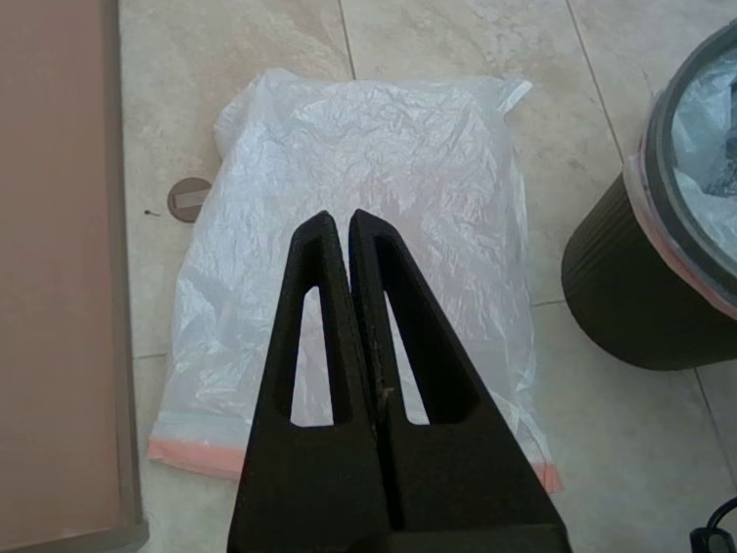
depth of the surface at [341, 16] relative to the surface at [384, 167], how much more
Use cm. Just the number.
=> 18.2
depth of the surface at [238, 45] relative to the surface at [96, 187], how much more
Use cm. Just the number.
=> 20.8
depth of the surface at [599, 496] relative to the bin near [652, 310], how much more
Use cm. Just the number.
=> 9.1
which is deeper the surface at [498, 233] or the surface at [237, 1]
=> surface at [237, 1]
